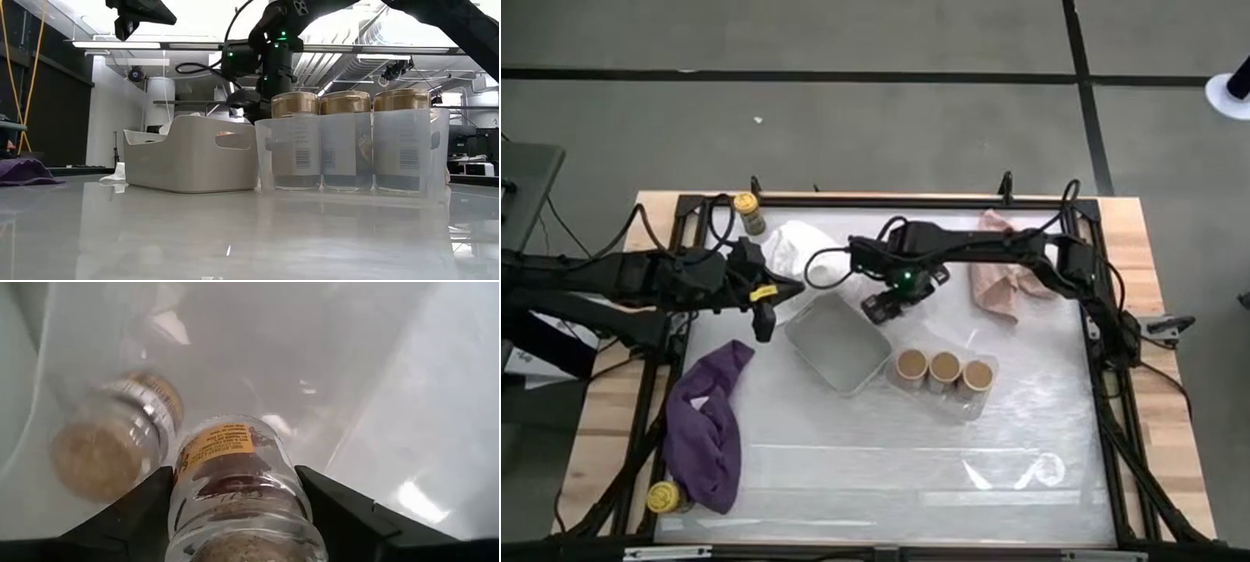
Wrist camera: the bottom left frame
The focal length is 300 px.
The camera sees the tiny brownish jar near (238,502) at a depth of seventy-three millimetres.
